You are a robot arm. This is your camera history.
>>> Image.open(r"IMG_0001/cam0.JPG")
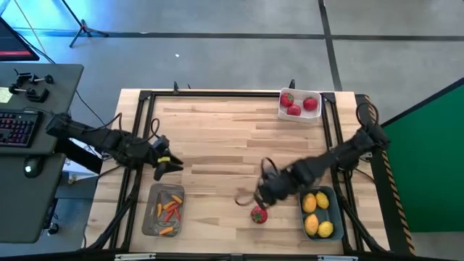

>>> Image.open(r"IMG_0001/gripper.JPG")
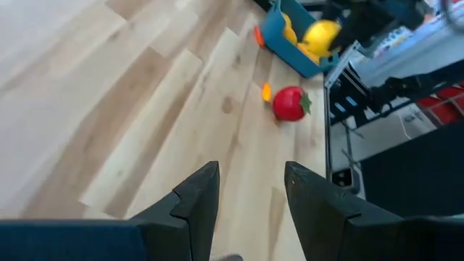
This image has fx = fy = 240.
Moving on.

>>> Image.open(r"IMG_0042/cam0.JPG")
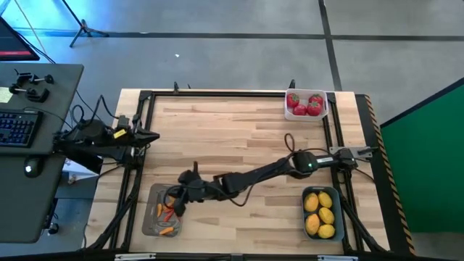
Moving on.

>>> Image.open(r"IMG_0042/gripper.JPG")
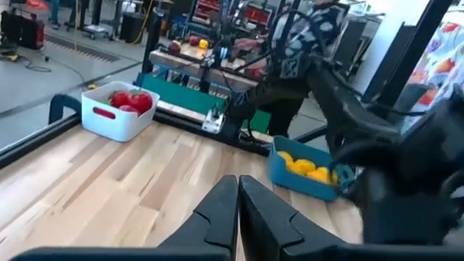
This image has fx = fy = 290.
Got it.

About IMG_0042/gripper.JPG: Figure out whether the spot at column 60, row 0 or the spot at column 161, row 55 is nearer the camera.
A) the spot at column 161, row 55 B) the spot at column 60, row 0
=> A
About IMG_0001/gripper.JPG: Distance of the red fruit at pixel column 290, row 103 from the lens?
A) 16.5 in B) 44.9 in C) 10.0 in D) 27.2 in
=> A
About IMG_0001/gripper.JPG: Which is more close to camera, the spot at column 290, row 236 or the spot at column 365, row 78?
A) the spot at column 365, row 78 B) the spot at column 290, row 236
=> B
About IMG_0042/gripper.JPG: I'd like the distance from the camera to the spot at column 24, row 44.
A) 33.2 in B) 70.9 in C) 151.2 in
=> C
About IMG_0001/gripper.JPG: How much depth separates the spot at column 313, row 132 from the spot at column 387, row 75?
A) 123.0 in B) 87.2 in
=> B
